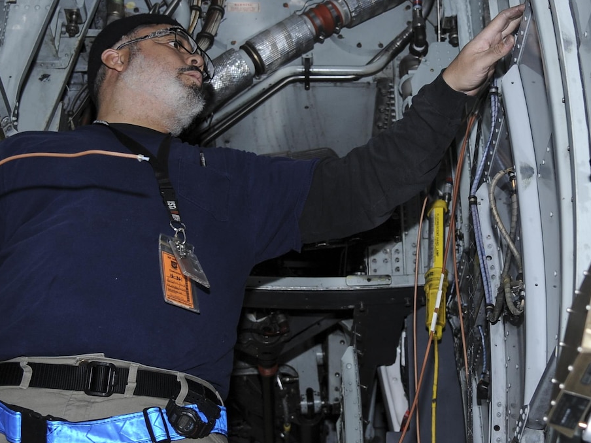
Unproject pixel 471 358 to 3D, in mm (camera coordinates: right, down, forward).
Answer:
(617, 478, 3256)

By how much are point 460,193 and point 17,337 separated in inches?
67.4

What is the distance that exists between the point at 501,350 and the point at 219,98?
2081 mm

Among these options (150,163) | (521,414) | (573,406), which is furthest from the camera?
(150,163)

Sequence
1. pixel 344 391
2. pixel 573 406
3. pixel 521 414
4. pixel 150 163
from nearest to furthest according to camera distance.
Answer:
pixel 573 406 → pixel 521 414 → pixel 150 163 → pixel 344 391

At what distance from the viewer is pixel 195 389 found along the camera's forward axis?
260 cm

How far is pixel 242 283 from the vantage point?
293 cm

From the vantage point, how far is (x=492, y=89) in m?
2.89

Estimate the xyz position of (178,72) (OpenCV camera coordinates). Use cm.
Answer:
(-41, -52, 331)

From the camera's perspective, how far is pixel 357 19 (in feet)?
14.7

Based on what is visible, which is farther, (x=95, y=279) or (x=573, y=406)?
(x=95, y=279)

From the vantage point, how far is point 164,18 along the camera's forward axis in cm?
357

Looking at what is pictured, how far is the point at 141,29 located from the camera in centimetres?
354

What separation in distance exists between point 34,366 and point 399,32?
2.74 meters

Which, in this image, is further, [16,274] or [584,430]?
[16,274]

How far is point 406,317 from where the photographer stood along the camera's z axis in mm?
4165

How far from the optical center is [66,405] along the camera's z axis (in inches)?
95.9

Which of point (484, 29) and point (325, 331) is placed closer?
point (484, 29)

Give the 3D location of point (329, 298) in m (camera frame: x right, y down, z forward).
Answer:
(0.16, 0.34, 4.20)

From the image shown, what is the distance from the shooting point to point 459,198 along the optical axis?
3484 millimetres

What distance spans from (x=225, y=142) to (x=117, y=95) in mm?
1537

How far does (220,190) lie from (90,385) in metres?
0.81

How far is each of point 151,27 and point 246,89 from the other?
3.21 feet
